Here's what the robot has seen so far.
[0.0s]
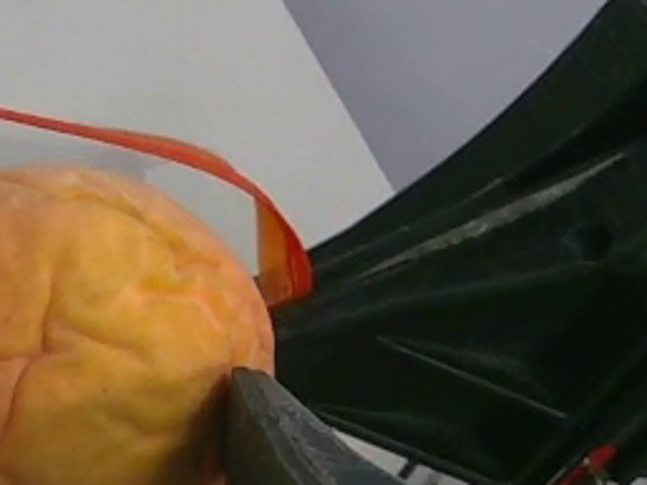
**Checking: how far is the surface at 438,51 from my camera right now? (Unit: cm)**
about 84.3 cm

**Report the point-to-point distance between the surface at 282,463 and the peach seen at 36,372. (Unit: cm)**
about 4.1 cm

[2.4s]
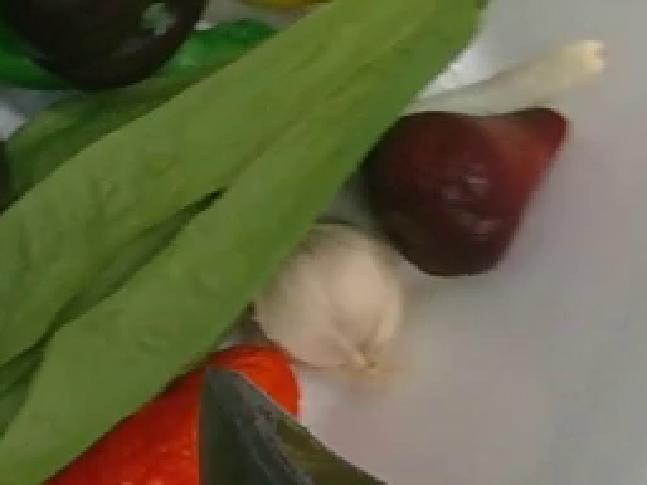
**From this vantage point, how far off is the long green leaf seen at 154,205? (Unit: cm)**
about 28.7 cm

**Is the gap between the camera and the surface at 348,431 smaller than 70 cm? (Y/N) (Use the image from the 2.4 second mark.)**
Y

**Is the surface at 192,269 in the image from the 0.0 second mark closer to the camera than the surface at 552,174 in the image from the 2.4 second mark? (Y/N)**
Y

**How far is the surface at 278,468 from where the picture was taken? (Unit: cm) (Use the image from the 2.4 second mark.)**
about 10.3 cm

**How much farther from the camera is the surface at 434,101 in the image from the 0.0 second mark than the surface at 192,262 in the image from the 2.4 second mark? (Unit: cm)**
57.5 cm

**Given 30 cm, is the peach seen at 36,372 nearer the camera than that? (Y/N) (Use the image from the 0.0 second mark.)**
Y

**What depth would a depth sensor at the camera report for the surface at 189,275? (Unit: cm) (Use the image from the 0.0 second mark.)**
about 14.7 cm

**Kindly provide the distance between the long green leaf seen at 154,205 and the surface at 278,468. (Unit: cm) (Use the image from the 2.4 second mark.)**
about 19.1 cm

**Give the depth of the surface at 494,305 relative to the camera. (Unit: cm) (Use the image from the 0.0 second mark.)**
about 23.8 cm

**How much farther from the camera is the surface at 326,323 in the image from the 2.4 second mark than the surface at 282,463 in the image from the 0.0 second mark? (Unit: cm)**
21.6 cm

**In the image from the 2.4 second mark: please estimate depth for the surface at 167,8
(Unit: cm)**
about 28.7 cm

